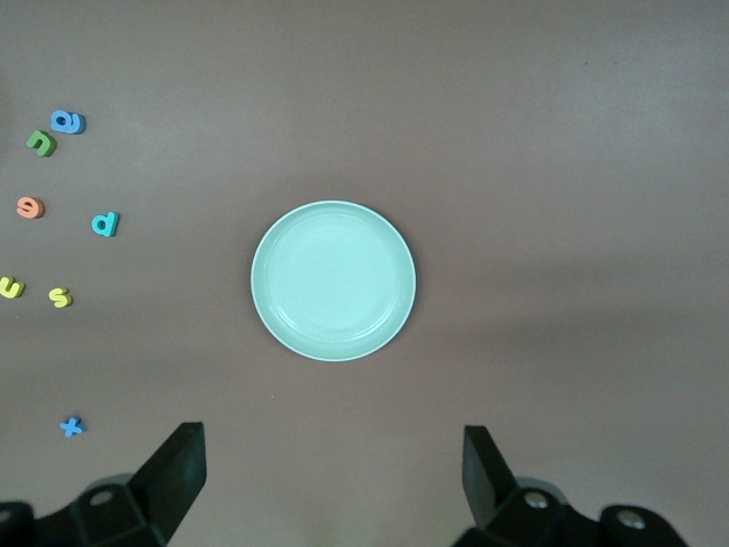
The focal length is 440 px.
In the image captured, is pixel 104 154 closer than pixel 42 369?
Yes

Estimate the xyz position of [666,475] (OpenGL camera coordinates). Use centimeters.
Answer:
(41.9, -28.1, -61.1)

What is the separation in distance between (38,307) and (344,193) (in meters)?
0.426

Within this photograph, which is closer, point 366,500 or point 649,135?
point 649,135

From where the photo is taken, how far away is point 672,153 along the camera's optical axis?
52.2 centimetres

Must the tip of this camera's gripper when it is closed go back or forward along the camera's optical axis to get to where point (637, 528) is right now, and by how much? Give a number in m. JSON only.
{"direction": "back", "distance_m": 0.072}

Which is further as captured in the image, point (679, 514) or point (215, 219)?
point (679, 514)

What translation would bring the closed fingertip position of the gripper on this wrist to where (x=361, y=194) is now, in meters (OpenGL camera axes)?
(0.004, 0.158, -0.371)

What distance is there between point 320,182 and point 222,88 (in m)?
0.156

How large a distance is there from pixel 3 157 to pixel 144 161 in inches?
6.68

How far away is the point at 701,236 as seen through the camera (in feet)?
1.779

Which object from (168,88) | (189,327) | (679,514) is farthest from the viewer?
(679,514)

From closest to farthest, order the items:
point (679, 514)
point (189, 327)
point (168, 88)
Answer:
point (168, 88)
point (189, 327)
point (679, 514)

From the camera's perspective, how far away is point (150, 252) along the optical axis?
1.812ft

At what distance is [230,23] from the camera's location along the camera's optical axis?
49.6cm

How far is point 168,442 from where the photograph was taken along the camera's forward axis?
133 mm

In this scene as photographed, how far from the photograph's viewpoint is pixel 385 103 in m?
0.513

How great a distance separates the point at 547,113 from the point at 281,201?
1.087ft

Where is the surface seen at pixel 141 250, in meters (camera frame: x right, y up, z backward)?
(-0.284, 0.032, -0.552)

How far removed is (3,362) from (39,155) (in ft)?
0.932

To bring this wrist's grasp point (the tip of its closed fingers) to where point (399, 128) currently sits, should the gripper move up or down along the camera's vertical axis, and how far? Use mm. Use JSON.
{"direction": "up", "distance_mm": 233}

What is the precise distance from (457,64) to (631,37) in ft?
0.654

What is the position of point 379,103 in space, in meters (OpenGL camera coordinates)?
(0.014, 0.201, -0.513)

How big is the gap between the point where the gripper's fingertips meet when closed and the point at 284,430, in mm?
476

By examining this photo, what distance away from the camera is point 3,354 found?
58.2 cm

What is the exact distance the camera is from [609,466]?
1.999 ft

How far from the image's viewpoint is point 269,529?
0.636 m
